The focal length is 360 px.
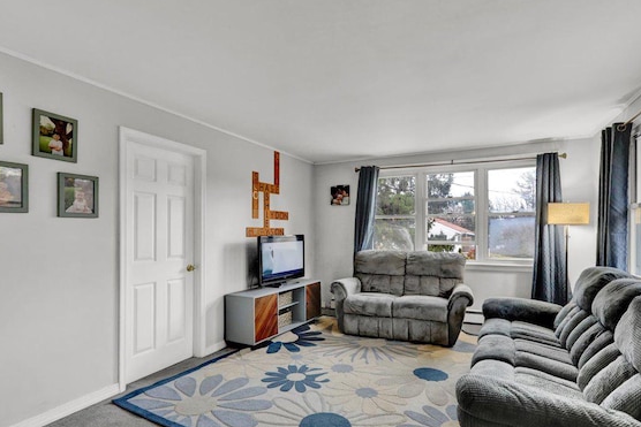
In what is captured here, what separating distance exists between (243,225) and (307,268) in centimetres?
173

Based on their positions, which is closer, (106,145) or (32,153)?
(32,153)

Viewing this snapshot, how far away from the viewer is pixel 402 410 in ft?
8.43

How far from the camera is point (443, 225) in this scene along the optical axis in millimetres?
5279

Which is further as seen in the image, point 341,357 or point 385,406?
point 341,357

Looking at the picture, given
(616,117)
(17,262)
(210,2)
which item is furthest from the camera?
(616,117)

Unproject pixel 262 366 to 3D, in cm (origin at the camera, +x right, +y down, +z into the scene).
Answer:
(-55, 146, 342)

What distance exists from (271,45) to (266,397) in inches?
99.6

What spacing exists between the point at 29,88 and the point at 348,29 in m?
2.14

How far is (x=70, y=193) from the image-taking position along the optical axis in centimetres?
268

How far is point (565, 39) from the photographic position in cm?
213

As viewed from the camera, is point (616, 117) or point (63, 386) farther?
point (616, 117)

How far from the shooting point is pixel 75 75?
272 cm

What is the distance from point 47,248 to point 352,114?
2716 mm

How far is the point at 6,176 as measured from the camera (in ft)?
7.65

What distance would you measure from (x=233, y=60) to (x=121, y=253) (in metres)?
1.79

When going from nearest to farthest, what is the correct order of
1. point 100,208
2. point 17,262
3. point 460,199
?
point 17,262 → point 100,208 → point 460,199

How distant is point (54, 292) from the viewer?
255cm

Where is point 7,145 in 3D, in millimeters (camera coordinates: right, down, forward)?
(-1978, -428, 2357)

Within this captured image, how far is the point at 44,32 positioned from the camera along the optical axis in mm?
2151

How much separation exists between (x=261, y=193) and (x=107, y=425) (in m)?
2.96

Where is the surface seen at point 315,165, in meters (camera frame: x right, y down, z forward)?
(-0.08, -0.81, 6.12)

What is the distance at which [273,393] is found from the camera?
2.86 m
